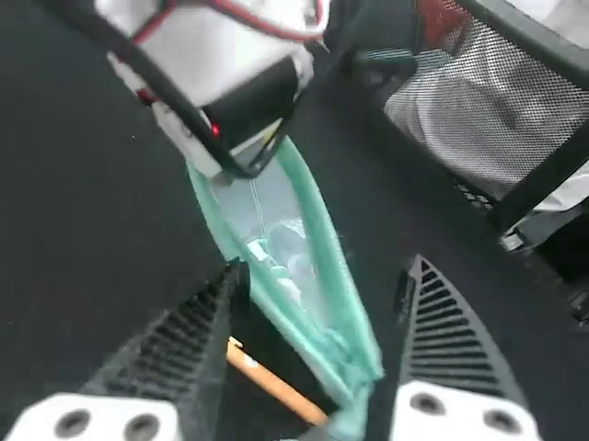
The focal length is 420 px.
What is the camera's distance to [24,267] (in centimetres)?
30.4

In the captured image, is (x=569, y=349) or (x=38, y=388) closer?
(x=38, y=388)

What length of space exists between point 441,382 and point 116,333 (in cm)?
26.5

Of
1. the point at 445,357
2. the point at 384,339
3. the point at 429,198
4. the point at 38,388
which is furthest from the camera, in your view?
the point at 429,198

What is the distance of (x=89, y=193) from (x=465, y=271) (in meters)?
0.364

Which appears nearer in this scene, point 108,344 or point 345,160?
point 108,344

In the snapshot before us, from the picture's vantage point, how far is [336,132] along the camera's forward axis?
508 mm

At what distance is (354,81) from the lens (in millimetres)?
593

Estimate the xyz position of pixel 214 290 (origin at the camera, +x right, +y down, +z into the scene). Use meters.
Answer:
(-0.021, 0.021, 0.115)

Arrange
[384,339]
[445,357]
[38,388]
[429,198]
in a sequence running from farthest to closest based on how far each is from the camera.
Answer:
1. [429,198]
2. [384,339]
3. [38,388]
4. [445,357]

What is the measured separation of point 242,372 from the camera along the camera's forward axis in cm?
30.3

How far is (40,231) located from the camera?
32.4cm

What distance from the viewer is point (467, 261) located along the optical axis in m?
0.437

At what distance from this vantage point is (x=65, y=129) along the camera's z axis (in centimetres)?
39.2

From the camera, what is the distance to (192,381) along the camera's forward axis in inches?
3.37

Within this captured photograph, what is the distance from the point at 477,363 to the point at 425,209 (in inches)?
15.67

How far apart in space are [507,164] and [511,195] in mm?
46

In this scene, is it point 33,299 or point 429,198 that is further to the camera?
point 429,198

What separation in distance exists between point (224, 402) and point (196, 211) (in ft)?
0.539

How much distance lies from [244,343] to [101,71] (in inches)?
13.18

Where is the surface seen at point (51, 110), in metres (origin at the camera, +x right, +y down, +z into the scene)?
(-0.227, -0.101, 0.401)

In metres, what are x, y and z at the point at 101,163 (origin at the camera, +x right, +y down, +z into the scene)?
(-0.170, -0.048, 0.380)

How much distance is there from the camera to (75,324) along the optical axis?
0.954 feet
